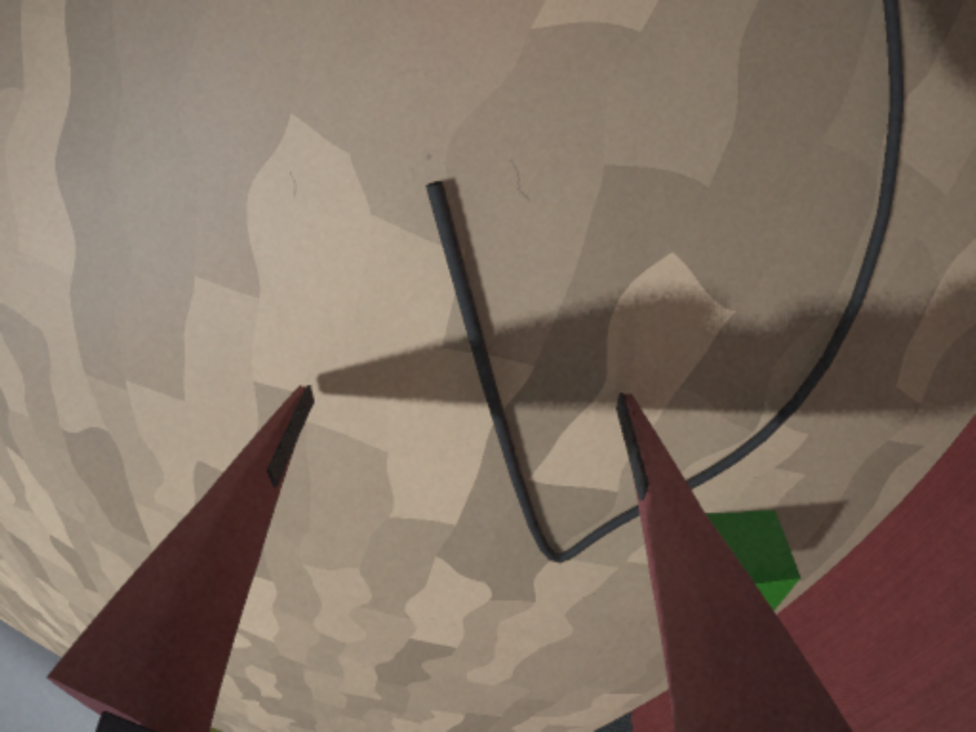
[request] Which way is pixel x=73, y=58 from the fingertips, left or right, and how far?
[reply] Left: 116 millimeters
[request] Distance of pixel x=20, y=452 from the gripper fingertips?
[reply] 276 millimeters
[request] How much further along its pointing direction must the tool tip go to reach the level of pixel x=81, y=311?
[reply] 6 millimeters
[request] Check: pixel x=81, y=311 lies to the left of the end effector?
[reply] Yes
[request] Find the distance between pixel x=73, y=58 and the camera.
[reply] 94 millimeters
